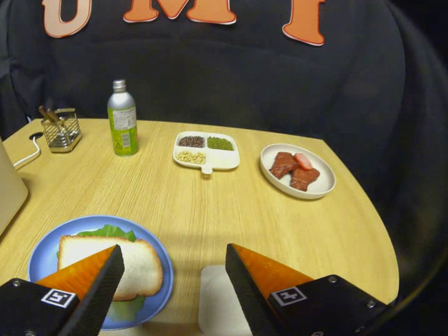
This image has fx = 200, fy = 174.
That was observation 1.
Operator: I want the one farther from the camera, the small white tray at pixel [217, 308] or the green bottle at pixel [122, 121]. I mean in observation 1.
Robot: green bottle
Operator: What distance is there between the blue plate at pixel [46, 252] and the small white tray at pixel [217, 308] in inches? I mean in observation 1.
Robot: 9.8
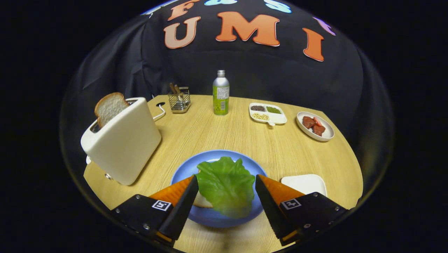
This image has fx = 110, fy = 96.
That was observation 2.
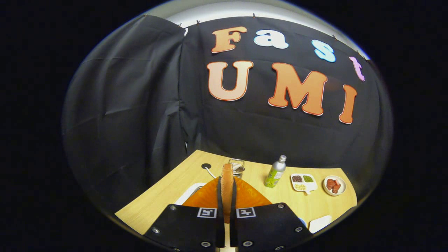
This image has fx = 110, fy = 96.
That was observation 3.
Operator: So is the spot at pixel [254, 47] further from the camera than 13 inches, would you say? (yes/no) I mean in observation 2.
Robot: yes
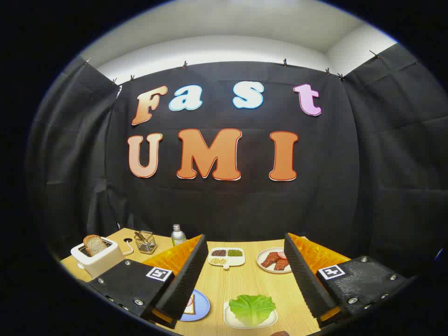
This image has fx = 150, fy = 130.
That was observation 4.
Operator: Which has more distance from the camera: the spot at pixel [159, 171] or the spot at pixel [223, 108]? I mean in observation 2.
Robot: spot at pixel [223, 108]
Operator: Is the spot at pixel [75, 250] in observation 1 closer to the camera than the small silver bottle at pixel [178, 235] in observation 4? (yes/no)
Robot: yes
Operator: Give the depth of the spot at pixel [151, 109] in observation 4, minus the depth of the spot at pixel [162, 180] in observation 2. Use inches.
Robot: 27.2
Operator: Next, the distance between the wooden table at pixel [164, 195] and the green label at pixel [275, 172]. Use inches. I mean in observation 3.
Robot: 18.4
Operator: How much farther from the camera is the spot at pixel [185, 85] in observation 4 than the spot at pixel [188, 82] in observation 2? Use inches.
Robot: 6.2
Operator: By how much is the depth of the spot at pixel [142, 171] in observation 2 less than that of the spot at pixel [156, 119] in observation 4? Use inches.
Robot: 26.3
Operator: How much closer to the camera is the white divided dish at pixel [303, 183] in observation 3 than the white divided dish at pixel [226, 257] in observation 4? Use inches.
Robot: 4.5
